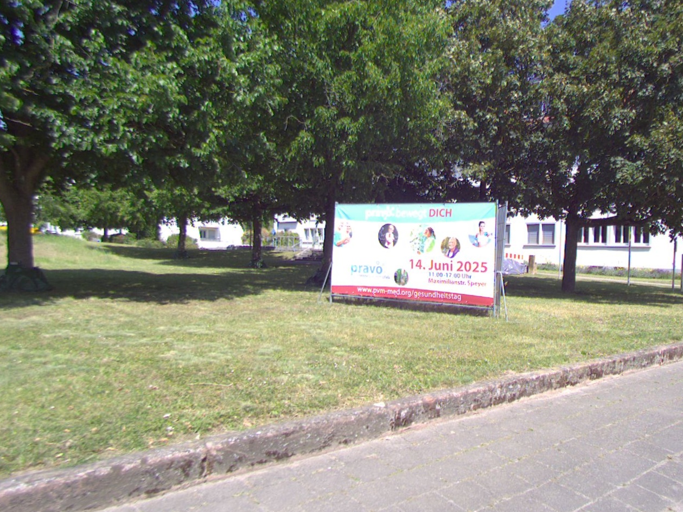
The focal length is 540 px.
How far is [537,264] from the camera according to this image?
35.5 meters

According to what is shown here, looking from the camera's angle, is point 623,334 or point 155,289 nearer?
point 623,334

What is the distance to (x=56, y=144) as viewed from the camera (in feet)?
32.0

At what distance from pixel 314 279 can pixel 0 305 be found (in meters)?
8.04

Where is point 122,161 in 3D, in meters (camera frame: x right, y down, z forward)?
(-3.88, -1.63, 10.25)

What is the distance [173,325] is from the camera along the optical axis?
25.8ft

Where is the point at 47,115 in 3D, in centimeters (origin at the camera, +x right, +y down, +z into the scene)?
(-486, -225, 969)

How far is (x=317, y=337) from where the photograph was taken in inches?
269

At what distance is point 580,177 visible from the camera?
48.4 ft

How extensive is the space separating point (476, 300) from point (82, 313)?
6.32 metres

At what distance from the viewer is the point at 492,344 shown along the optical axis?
6.45 meters

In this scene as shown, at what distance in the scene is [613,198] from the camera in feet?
45.3

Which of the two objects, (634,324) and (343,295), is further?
(343,295)

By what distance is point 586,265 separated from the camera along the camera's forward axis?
3437 centimetres

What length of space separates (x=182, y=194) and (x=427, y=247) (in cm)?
2223

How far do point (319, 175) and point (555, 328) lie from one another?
969 cm

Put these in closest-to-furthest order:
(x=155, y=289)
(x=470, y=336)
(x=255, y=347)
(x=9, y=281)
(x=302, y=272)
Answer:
(x=255, y=347)
(x=470, y=336)
(x=9, y=281)
(x=155, y=289)
(x=302, y=272)

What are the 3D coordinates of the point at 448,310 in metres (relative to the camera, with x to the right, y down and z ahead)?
(1.98, 0.97, 9.75)

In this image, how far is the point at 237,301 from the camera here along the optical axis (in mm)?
11043

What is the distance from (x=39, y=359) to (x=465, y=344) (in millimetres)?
4402

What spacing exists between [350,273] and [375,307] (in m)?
0.91

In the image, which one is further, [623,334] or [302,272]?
[302,272]

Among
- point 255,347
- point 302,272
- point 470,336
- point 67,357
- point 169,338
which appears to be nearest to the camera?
point 67,357
